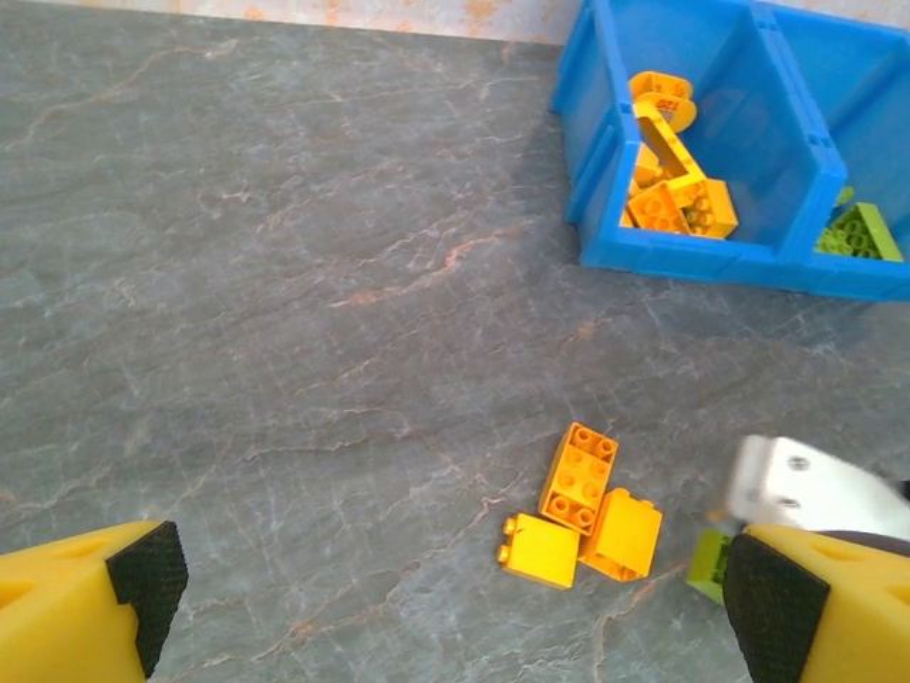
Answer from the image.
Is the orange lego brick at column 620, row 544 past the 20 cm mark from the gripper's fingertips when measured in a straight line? yes
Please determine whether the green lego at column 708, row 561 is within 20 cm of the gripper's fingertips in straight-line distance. no
